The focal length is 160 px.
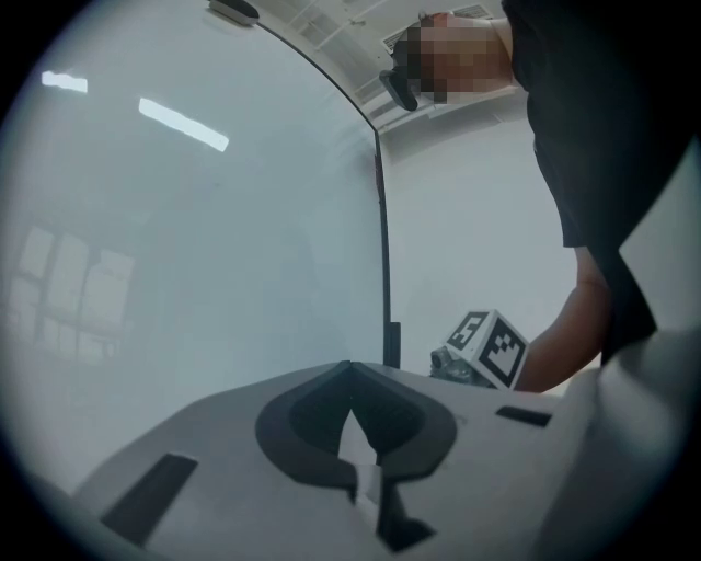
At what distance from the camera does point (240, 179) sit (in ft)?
0.39

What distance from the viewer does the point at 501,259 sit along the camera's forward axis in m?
0.71

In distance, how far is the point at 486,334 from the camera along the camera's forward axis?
0.14 m

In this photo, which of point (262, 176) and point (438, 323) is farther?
point (438, 323)

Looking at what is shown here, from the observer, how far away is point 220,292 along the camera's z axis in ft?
0.34

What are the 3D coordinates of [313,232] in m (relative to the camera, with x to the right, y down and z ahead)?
(-0.041, -0.053, 0.180)

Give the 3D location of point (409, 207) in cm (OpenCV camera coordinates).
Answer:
(45.7, -56.7, 118.6)

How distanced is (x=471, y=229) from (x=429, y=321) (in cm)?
61.8

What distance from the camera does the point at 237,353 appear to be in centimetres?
10.4

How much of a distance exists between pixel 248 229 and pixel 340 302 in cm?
12.7

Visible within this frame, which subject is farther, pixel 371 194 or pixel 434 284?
pixel 434 284

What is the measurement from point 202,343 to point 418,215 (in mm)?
1303

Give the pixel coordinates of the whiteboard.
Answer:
[197,220]

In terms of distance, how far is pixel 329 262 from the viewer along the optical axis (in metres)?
0.19

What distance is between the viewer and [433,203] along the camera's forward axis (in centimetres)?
106.4

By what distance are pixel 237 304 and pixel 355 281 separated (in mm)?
150

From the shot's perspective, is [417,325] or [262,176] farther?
[417,325]

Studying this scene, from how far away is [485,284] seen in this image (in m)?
0.74
